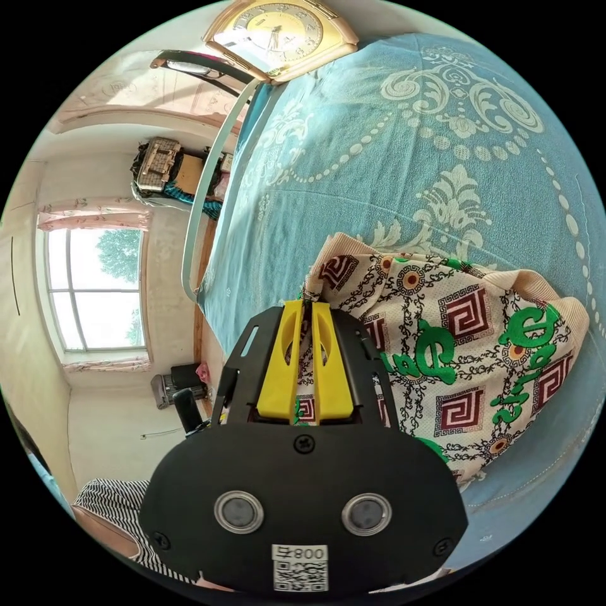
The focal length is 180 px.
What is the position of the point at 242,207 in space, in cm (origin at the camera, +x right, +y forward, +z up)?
(-13.3, 34.0, 21.7)

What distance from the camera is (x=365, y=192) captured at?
0.481ft

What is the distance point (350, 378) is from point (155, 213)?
2.694 metres

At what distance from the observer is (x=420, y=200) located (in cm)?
10.9

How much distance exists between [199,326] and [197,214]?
274.1 centimetres

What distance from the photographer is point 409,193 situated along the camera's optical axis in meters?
0.115

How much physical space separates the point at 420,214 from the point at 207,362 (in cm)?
322.9

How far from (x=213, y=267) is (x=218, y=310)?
129 millimetres

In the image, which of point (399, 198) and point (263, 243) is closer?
point (399, 198)

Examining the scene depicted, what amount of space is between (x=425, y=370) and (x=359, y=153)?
0.740ft

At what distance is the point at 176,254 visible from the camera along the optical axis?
2072 millimetres

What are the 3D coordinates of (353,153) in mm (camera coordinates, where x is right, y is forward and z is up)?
(59, 153, 177)

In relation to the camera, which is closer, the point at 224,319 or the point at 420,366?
the point at 420,366

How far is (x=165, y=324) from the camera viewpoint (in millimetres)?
2421

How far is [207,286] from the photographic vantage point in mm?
492

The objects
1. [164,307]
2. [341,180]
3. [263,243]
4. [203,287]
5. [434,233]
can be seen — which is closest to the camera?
[434,233]

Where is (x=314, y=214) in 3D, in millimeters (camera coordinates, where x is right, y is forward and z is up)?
(14, 194, 110)

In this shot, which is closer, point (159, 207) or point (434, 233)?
point (434, 233)

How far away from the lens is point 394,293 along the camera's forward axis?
12.9 cm

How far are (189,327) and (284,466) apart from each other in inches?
134.47

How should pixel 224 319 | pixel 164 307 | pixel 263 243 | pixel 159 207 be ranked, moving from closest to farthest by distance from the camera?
pixel 263 243, pixel 224 319, pixel 159 207, pixel 164 307

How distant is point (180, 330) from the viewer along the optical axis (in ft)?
8.764

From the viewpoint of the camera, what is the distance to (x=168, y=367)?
104.71 inches
